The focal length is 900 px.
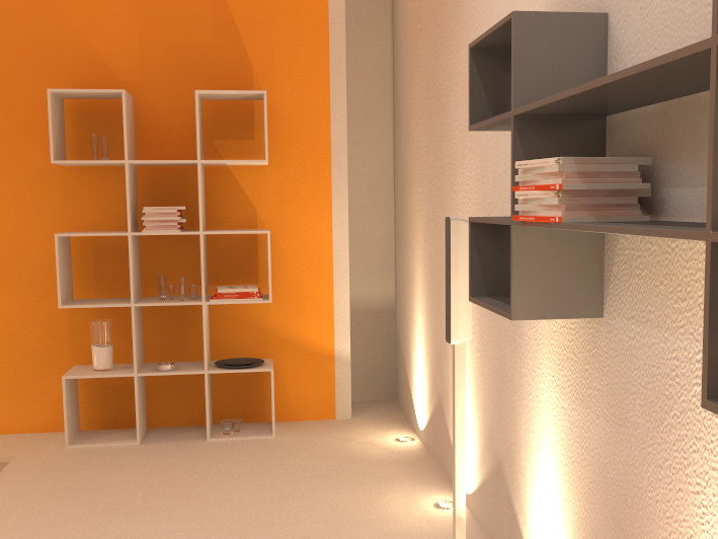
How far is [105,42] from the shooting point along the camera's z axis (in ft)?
17.7

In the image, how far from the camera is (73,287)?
5460 millimetres

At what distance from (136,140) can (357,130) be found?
58.2 inches

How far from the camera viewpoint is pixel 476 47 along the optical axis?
2726 mm

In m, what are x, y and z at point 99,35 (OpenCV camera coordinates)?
(-1.52, -1.36, 5.38)

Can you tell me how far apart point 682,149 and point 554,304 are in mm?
586

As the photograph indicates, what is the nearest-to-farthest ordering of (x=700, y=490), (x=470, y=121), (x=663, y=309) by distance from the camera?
1. (x=700, y=490)
2. (x=663, y=309)
3. (x=470, y=121)

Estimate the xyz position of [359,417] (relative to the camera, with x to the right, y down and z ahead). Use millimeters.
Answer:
(0, 950, 5723)

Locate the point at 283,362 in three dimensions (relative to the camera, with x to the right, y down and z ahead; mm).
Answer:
(-475, 582, 5634)

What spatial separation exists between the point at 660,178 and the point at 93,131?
162 inches

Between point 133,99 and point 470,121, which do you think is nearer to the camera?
point 470,121

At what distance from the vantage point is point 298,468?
4.65 metres

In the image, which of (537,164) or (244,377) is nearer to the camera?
(537,164)

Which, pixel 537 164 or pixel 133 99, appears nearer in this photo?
pixel 537 164

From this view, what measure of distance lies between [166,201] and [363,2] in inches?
74.1

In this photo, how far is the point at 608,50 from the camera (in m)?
2.31

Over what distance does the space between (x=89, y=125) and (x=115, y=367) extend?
1.44 m

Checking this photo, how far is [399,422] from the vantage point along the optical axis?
557cm

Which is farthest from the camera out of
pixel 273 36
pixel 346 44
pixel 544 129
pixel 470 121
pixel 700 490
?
pixel 346 44

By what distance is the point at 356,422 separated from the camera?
5.59 metres

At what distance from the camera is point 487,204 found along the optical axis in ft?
11.7

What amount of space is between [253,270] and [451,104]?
1.91 metres

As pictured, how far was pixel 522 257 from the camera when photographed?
2.33 m
